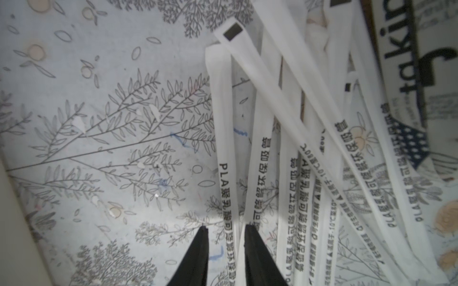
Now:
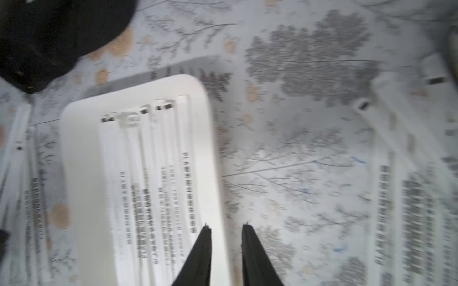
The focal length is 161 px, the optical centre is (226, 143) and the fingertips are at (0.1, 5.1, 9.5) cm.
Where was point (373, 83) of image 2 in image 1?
out of view
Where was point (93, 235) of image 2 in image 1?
out of view
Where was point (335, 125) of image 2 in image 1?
[200, 70]
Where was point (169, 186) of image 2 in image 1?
out of view
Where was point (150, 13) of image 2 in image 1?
out of view
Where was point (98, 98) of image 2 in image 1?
out of view
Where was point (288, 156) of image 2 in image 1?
[129, 127]
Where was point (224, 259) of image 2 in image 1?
out of view
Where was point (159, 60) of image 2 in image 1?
out of view
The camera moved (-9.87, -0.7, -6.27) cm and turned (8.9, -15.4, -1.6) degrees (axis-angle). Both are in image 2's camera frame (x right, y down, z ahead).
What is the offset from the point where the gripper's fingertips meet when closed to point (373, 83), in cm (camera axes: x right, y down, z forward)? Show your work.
Same point in image 1: out of view, so can't triangulate
Estimated depth ≈ 14.7 cm
Right of the camera ≈ 13.4 cm
Down from the camera ≈ -5.1 cm
Offset = (right, down, depth) - fingertips = (13.4, -5.1, 14.7) - (0.1, 5.1, 9.5) = (13.3, -10.2, 5.2) cm
If I closed now, would that point be between the fingertips? no
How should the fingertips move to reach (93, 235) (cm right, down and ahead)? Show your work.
Same point in image 1: out of view, so can't triangulate
Estimated depth ≈ 20.4 cm
Right of the camera ≈ -16.9 cm
Down from the camera ≈ 10.9 cm
Offset = (right, down, depth) - fingertips = (-16.9, 10.9, 20.4) - (0.1, 5.1, 9.5) = (-17.0, 5.8, 10.9) cm
If I closed now, would that point be between the fingertips? no
